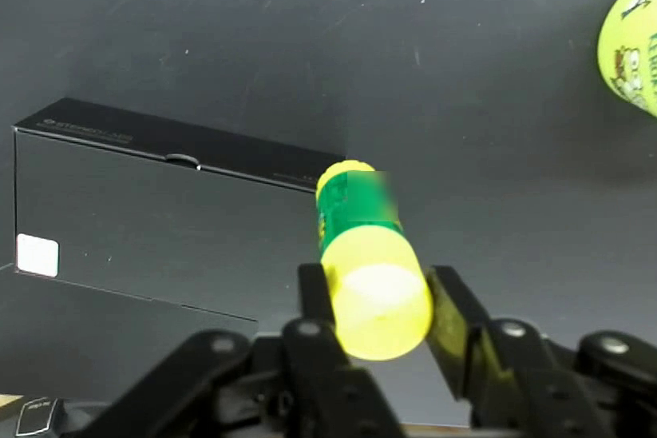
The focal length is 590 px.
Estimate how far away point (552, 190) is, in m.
0.410
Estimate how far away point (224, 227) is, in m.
0.356
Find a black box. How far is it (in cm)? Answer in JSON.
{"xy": [166, 212], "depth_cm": 35.5}
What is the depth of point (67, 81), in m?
0.403
